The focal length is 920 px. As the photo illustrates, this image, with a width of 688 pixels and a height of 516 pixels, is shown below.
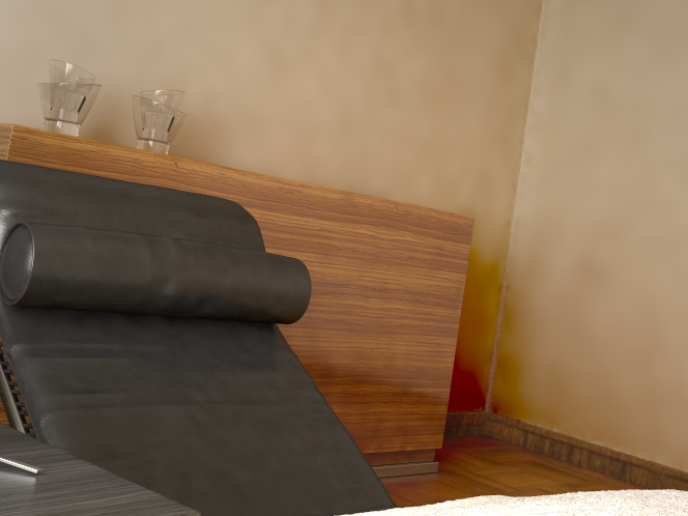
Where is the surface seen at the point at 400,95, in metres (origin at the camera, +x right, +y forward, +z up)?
(0.22, 3.54, 0.64)

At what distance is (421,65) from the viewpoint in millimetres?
3599

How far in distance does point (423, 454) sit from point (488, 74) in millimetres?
1635

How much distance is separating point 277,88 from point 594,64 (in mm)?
1509

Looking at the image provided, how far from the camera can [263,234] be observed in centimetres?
264

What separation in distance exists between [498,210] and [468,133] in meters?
0.40

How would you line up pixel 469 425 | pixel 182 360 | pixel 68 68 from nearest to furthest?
pixel 182 360 < pixel 68 68 < pixel 469 425

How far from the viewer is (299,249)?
273cm

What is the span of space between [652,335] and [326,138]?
4.84ft

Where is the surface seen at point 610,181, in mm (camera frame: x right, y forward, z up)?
(1106, 3746, 314)

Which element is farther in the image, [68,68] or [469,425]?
[469,425]

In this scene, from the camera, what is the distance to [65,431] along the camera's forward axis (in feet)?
4.33

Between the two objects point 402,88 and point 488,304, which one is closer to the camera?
point 402,88

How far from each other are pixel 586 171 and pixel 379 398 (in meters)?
1.47

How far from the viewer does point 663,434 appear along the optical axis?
3.50 meters

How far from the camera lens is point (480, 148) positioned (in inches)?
153

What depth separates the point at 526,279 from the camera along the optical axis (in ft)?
13.2

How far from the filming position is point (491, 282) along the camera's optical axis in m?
4.04

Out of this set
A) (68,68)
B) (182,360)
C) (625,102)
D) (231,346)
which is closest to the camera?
(182,360)

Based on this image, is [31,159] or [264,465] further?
[31,159]

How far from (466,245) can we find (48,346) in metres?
2.00

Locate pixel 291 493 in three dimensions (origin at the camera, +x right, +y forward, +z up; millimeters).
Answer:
(-79, 1451, -357)

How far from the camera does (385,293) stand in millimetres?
2991
